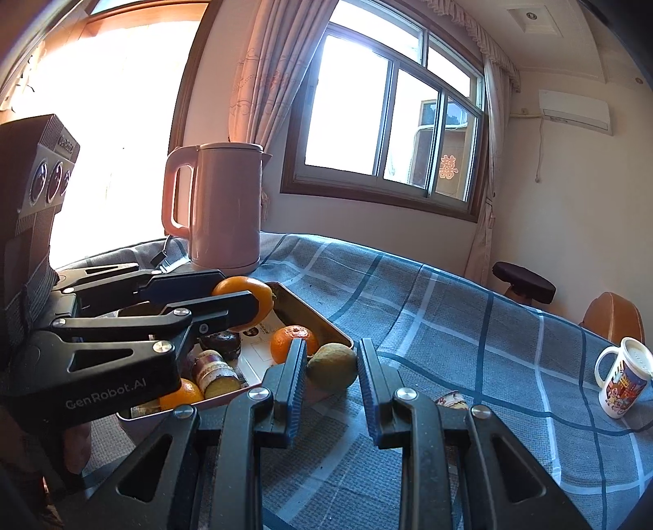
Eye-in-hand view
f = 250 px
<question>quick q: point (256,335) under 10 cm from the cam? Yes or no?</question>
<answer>No</answer>
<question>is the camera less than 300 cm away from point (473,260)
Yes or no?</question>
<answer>Yes</answer>
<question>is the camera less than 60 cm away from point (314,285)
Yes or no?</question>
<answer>Yes</answer>
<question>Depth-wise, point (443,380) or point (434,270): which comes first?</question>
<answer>point (443,380)</answer>
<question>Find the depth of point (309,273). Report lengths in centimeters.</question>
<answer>43</answer>
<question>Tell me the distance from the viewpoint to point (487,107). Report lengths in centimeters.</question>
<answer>155</answer>
